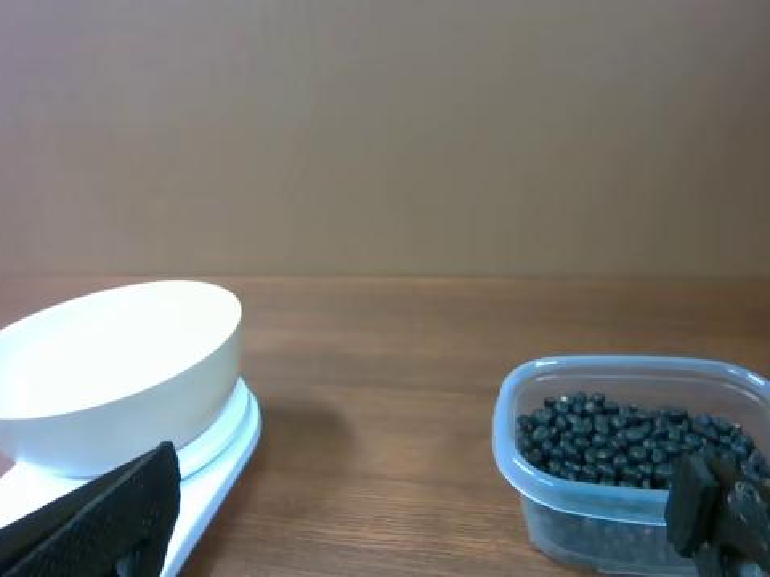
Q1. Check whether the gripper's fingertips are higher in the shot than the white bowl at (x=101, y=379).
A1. no

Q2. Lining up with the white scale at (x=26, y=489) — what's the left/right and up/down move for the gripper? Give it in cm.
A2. left: 25.8cm, down: 18.1cm

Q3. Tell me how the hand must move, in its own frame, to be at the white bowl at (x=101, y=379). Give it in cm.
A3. left: 25.2cm, down: 15.4cm, forward: 25.3cm

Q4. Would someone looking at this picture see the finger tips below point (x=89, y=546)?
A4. no

